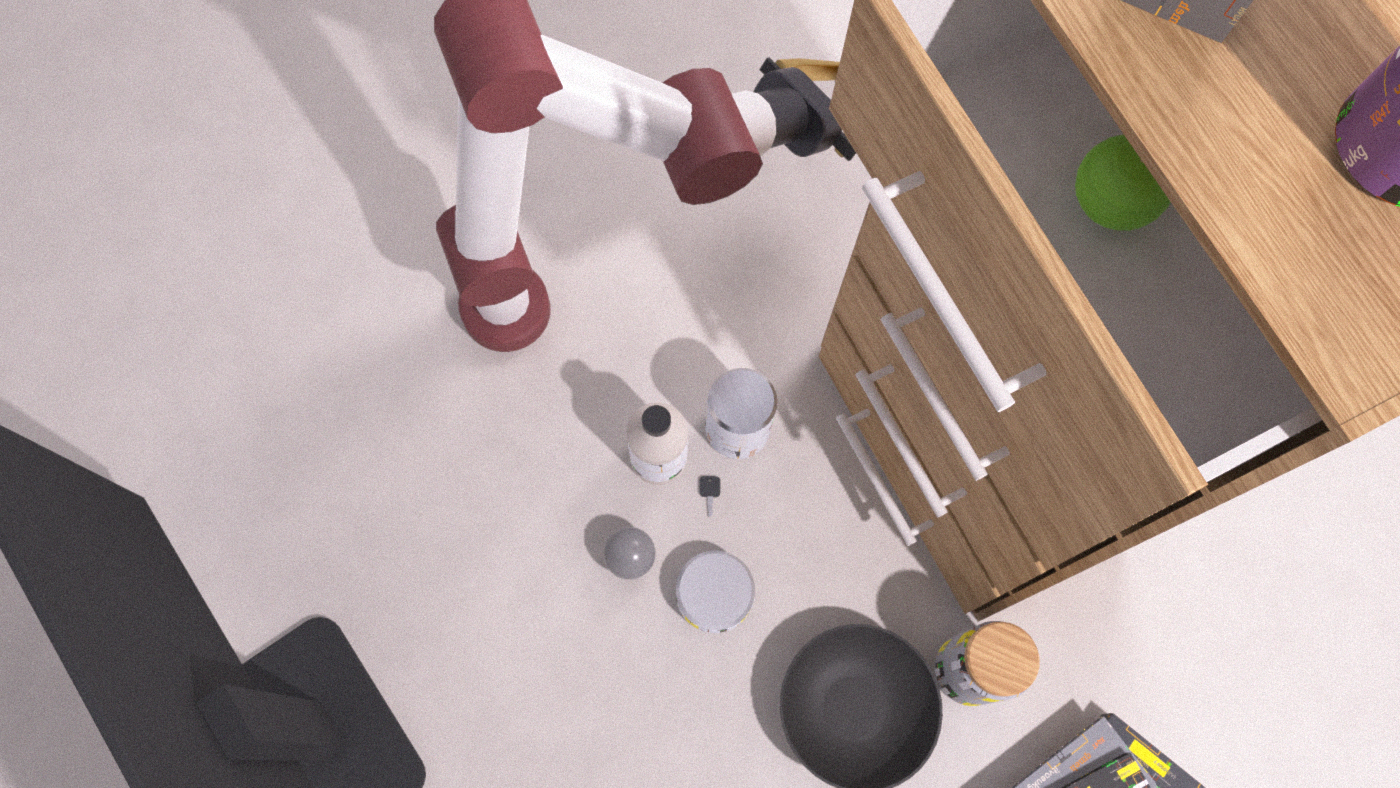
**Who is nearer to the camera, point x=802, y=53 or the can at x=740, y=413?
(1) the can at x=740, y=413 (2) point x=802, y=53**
(1) the can at x=740, y=413

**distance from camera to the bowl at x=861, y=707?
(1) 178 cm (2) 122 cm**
(2) 122 cm

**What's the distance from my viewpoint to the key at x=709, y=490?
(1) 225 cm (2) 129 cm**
(2) 129 cm

